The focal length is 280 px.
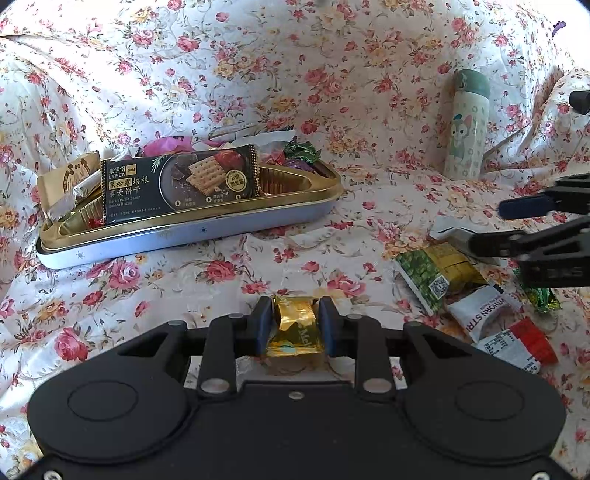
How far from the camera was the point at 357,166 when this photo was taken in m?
0.373

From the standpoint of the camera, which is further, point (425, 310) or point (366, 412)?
point (425, 310)

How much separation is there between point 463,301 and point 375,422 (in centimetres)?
14.4

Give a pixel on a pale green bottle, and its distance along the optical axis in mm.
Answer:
[468,126], 341 mm

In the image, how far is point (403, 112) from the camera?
38.9cm

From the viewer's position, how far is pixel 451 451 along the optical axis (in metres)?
0.035

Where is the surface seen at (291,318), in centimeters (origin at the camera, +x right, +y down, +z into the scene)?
(-0.3, 3.8, 13.2)

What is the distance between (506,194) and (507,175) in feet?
0.211

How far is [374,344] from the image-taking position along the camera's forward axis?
8.0 centimetres

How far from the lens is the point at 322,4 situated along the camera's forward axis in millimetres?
228

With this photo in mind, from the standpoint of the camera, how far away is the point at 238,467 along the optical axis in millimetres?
36

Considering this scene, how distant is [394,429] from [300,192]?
0.193 metres

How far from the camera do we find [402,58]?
1.012 ft

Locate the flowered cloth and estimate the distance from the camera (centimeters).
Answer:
(259, 73), 30.4 centimeters

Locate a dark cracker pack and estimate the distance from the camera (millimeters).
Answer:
[176, 184], 199 millimeters

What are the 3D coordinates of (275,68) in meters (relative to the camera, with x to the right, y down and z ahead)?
(-0.029, -0.220, 0.301)

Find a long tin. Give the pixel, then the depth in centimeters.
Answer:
(191, 235), 20.5 centimeters

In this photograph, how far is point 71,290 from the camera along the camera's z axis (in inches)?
6.30

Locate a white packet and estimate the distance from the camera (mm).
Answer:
[483,313], 144 mm

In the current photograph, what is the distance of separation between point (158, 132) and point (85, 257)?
225 millimetres

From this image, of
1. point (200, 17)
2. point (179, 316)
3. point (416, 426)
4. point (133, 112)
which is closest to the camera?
point (416, 426)

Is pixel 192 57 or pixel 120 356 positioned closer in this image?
pixel 120 356

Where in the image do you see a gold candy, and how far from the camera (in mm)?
[295,328], 131 mm
